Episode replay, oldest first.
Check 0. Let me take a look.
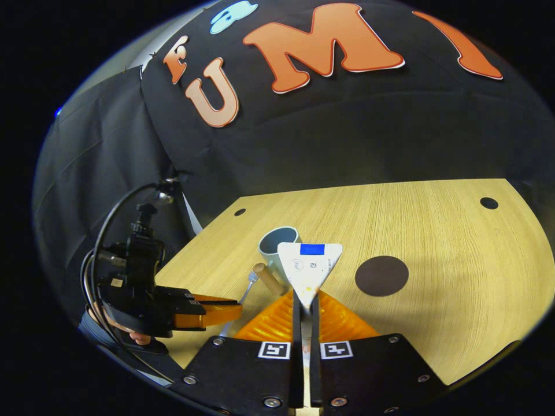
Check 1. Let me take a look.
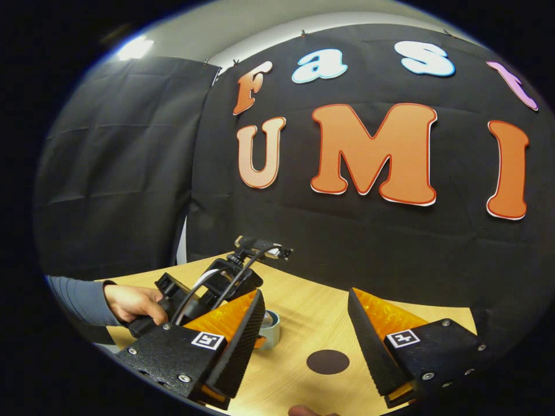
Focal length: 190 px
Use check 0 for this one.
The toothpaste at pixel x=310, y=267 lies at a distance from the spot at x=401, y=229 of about 13 in.
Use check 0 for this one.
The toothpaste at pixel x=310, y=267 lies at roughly 5 in from the camera.
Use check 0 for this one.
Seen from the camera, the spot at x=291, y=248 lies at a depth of 5 in.
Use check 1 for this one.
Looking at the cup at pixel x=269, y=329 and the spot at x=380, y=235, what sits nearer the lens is the cup at pixel x=269, y=329.
